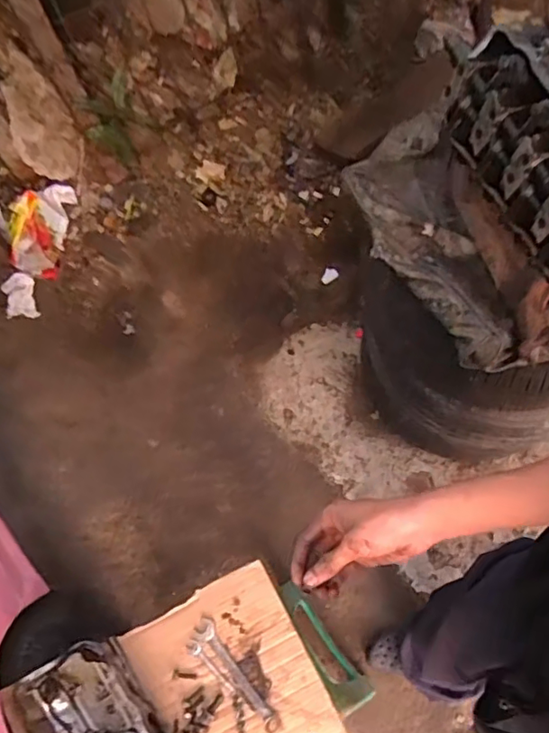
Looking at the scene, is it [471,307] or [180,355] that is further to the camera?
[180,355]

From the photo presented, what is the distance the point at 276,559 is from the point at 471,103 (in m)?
0.981

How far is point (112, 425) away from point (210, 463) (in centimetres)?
25.7

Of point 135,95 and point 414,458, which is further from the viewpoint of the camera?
point 135,95

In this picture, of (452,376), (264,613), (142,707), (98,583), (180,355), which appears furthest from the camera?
(180,355)

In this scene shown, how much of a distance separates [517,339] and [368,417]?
60.9 cm

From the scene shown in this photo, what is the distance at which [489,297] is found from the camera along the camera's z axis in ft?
2.897

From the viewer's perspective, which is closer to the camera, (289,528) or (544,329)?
(544,329)

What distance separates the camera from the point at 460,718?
3.578 feet

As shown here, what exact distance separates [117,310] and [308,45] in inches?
32.75

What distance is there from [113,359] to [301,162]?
72.4cm

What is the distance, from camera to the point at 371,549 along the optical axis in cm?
46.9

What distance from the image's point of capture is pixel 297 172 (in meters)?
1.685

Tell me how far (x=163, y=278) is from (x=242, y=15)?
2.055ft

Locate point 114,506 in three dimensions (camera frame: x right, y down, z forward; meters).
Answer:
(-0.379, 0.360, 1.404)

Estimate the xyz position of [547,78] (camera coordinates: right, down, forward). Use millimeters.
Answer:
(339, -334, 749)

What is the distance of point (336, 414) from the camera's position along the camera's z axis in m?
1.454

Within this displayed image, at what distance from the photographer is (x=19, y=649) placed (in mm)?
875

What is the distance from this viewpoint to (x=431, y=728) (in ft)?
3.580

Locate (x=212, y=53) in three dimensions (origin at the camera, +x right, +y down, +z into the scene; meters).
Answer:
(-0.127, -0.712, 1.618)

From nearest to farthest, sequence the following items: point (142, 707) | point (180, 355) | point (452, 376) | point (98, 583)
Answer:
point (142, 707), point (452, 376), point (98, 583), point (180, 355)

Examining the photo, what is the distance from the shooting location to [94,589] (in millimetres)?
1311

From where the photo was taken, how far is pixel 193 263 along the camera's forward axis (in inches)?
63.43
